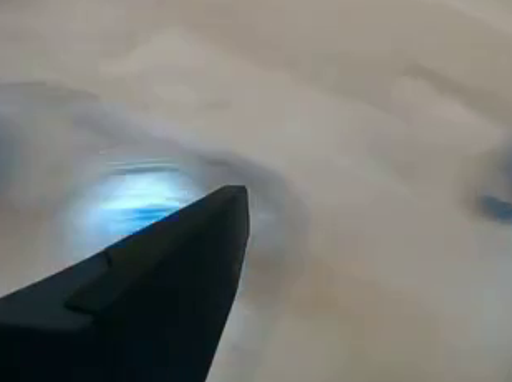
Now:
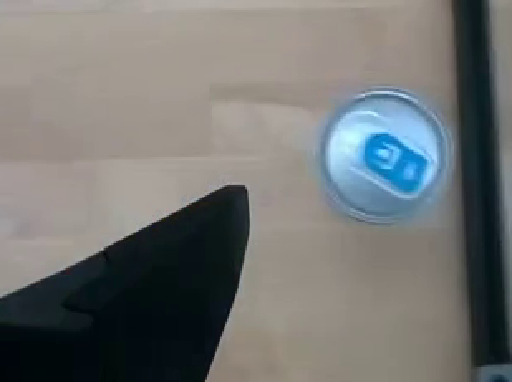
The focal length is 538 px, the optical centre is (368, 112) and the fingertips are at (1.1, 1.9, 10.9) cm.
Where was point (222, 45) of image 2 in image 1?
[429, 32]
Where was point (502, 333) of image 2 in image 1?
out of view
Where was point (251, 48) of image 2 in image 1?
[450, 45]
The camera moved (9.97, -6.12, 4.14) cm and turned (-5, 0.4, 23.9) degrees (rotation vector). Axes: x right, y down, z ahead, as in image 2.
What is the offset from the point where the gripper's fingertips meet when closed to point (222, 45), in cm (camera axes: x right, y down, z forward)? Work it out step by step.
Same point in image 1: (429, 32)
Lens distortion: small
With the camera's turn undone = (429, 32) rotated by (5, -0.4, -23.9) degrees = (378, -33)
Shift in x = 378 - 222 = 156 px
Pixels from centre = 378 - 368 = 10 px
Depth = (focal length * move right - pixels from centre * move ahead) / shift = (538 * 9.97 - 10 * 4.14) / 156 = (5363.86 - 41.4) / 156 = 5322.46 / 156 = 34.1 cm
Right of the camera = (x - centre x) * depth / focal length = (222 - 368) * 34.1 / 538 = -9.3 cm
Down from the camera = (y - centre y) * depth / focal length = (45 - 112) * 34.1 / 538 = -4.2 cm
Offset = (right, down, depth) - fingertips = (-9.3, -4.2, 34.1) - (1.1, 1.9, 10.9) = (-10.4, -6.1, 23.2) cm
Between the fingers? no
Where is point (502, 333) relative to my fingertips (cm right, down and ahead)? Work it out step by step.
Same point in image 1: out of view, so can't triangulate
Depth by eye: about 30.4 cm
Right of the camera = (x - centre x) * depth / focal length = (502 - 368) * 30.4 / 538 = 7.6 cm
Down from the camera = (y - centre y) * depth / focal length = (333 - 112) * 30.4 / 538 = 12.5 cm
Offset = (right, down, depth) - fingertips = (7.6, 12.5, 30.4) - (1.1, 1.9, 10.9) = (6.5, 10.6, 19.5) cm
Between the fingers? no
